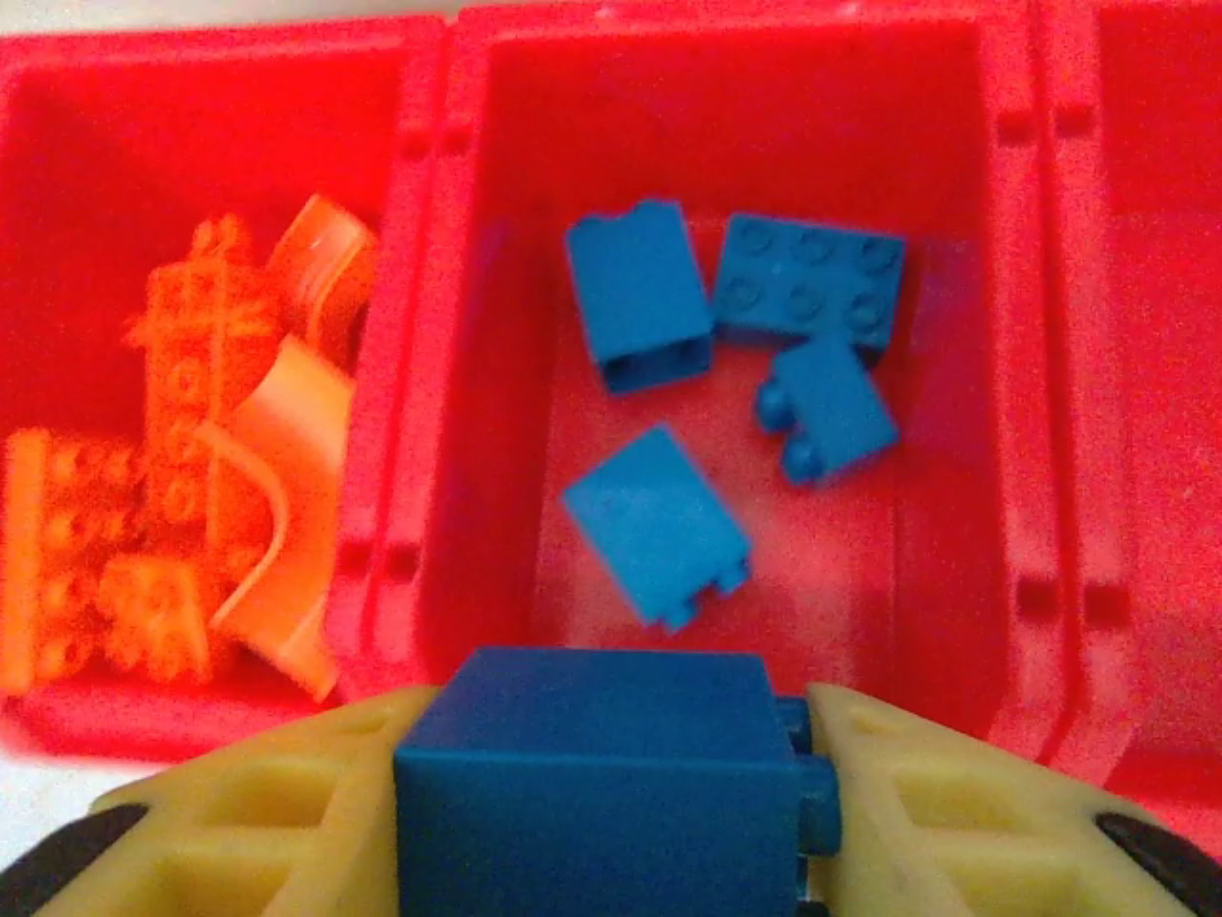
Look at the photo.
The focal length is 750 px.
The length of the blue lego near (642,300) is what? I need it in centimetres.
About 4.6 cm.
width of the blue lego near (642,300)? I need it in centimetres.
About 3.1 cm.
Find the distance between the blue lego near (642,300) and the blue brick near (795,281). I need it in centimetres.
About 4.2 cm.
